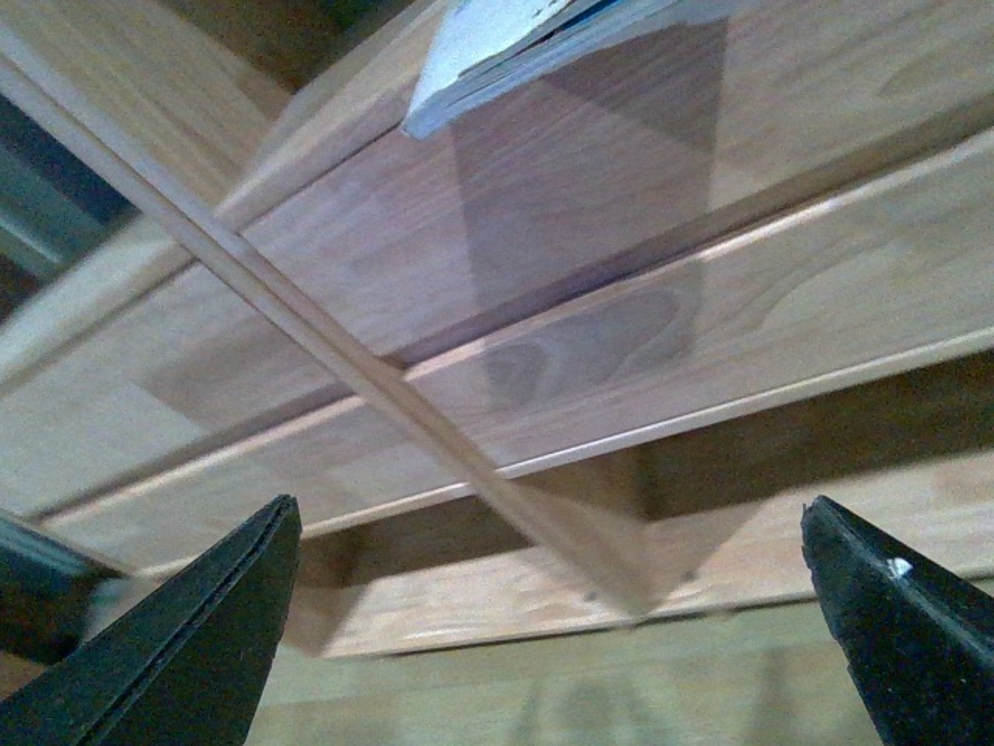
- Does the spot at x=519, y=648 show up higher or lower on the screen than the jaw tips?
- Lower.
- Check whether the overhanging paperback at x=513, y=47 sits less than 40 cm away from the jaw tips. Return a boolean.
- True
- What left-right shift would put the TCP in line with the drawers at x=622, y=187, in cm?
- Right by 5.8 cm.
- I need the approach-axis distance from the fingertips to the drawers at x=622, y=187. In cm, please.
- Approximately 26.5 cm.
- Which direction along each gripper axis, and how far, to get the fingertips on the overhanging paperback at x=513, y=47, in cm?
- Left by 0.3 cm, then up by 6.3 cm, then forward by 14.4 cm.
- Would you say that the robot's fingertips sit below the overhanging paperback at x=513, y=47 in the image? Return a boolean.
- True.
